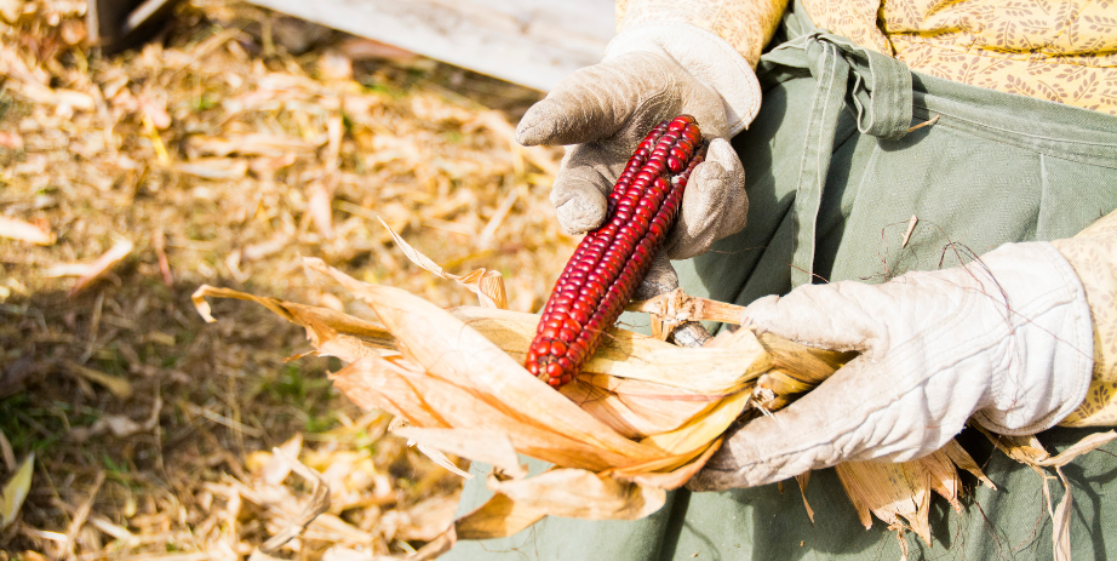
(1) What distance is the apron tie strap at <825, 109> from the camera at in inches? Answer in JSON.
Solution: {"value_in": 18.3}
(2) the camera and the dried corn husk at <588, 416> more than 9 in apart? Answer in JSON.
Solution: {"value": true}
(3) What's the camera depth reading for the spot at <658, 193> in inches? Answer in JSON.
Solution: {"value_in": 18.0}
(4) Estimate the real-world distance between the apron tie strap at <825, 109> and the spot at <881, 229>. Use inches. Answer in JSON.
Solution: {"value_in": 3.3}
